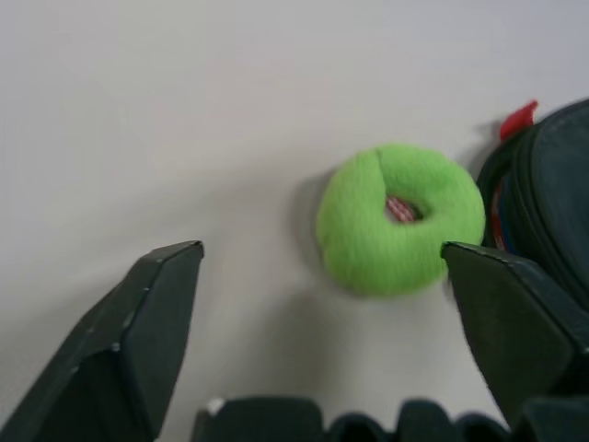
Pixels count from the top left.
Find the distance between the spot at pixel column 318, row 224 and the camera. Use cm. ~14.3 centimetres
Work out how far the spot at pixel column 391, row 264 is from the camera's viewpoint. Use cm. ~12.7 centimetres
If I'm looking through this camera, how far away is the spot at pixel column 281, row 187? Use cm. ~16.5 centimetres
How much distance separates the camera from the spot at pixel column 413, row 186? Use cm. ~14.9 centimetres
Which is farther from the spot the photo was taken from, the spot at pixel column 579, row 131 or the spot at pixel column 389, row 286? The spot at pixel column 579, row 131
